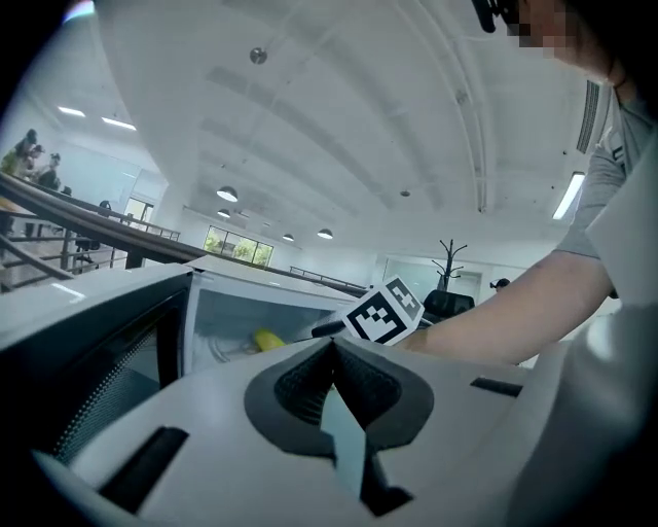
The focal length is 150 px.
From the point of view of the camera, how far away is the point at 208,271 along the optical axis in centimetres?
19.9

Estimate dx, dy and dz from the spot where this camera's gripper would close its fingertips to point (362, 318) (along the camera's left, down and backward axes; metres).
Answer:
(-0.029, 0.012, -0.061)

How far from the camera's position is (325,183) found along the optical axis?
13.800ft

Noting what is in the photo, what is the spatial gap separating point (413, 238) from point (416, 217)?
25.36 inches

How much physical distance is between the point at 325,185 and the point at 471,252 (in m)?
4.29

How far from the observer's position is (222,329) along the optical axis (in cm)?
38.1

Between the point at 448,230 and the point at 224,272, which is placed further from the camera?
the point at 448,230

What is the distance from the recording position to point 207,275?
0.649 feet

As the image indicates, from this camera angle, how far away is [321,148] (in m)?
2.99

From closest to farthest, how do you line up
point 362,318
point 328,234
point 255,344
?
point 362,318
point 255,344
point 328,234

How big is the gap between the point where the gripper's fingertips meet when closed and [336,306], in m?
0.25

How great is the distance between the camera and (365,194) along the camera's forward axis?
4.26 meters

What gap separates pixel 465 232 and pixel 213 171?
7.47 m

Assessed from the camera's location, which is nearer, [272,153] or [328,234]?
[272,153]

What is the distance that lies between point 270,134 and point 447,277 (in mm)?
4083

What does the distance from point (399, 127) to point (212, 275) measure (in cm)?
315.3

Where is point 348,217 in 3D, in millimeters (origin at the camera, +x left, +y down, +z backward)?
(-681, -1715, -5847)

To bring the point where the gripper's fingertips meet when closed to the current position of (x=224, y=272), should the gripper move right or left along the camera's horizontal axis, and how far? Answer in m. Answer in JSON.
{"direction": "left", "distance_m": 0.187}

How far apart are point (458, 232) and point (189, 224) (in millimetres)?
9221

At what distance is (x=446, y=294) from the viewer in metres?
0.94

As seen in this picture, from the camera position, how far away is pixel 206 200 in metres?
5.05

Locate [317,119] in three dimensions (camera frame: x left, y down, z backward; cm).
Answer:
(24.5, -264.1, -228.6)

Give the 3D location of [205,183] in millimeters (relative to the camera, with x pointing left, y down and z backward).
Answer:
(4616, -2892, -4456)

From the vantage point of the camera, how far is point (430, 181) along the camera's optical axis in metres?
2.92

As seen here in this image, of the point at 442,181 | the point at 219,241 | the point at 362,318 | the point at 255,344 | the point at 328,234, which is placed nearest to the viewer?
the point at 362,318

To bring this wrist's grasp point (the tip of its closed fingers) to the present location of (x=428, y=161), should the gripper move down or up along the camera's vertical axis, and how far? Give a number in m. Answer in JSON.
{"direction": "up", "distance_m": 2.020}

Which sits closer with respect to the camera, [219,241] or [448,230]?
[448,230]
